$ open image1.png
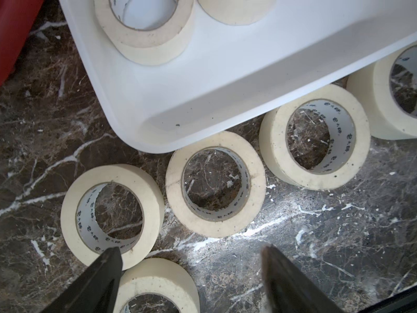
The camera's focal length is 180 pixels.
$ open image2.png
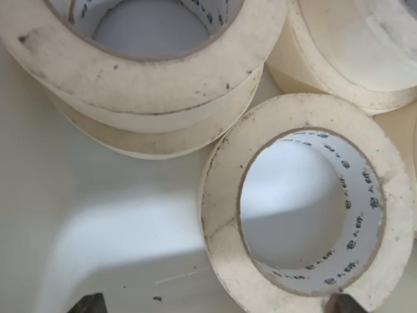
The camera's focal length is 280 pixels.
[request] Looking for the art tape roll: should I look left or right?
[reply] right
